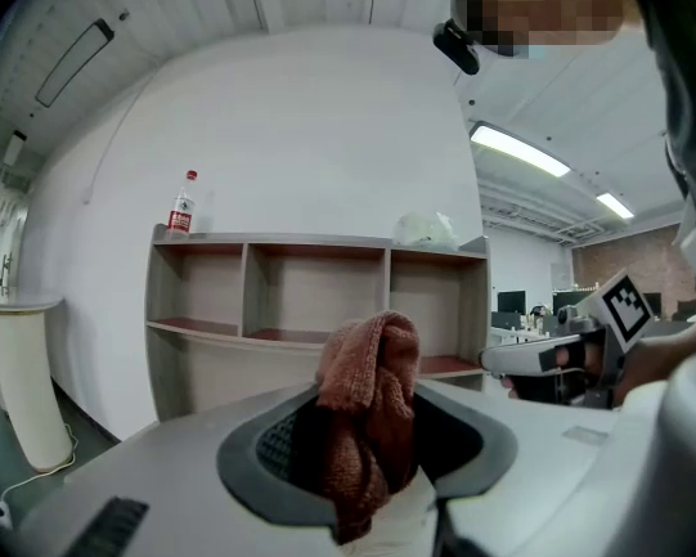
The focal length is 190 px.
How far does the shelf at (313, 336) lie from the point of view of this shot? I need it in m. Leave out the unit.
0.455

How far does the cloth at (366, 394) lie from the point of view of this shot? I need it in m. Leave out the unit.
0.079

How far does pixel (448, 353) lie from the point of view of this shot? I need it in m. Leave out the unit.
0.501

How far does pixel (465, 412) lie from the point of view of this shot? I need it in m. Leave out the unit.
0.060

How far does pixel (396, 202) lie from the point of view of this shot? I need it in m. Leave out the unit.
0.540

